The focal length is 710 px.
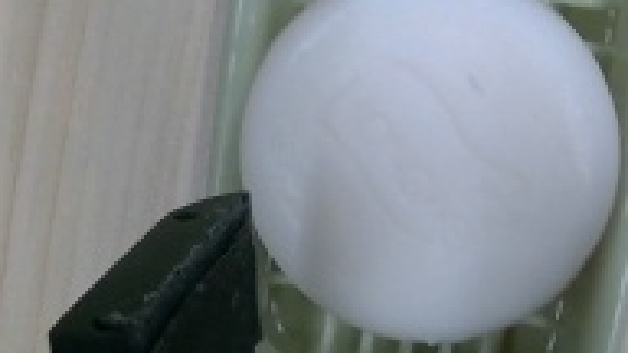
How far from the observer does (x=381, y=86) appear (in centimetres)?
11.4

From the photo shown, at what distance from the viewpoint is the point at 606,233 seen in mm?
128

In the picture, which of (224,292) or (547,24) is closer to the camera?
(224,292)

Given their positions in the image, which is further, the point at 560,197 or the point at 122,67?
the point at 122,67

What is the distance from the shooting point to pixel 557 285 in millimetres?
114

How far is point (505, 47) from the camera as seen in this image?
110 millimetres

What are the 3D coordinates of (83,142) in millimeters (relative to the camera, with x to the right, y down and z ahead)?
(-55, -8, 184)

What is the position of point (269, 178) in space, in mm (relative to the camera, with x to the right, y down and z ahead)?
(-7, 0, 121)

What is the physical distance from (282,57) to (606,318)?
0.252 feet

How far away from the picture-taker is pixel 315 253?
0.120 metres

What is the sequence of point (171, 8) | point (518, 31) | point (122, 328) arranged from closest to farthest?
1. point (122, 328)
2. point (518, 31)
3. point (171, 8)

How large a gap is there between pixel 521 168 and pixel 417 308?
2.9cm

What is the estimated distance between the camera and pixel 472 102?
111 mm

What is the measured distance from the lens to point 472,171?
0.112 m

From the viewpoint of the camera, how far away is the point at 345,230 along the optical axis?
118 mm

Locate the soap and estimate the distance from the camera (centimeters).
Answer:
[430,148], 11.3 centimeters
